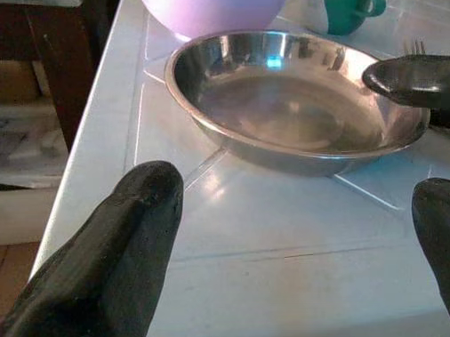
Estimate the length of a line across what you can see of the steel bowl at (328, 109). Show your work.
Real span ≈ 14.3 cm
Opposite edges: (165, 73), (424, 131)
Apparent span = √((424 - 165)² + (131 - 73)²) = 265 px
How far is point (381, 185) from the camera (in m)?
0.20
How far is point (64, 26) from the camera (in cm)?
41.7
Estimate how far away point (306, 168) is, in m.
0.18
